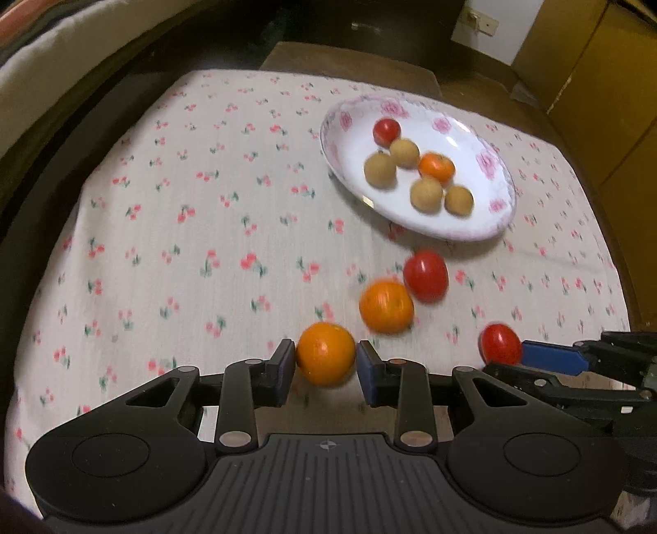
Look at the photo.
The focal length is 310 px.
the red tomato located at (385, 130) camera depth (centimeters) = 26
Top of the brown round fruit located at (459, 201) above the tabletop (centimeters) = 3
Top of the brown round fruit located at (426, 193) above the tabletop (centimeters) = 3
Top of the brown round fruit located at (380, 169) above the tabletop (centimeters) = 3
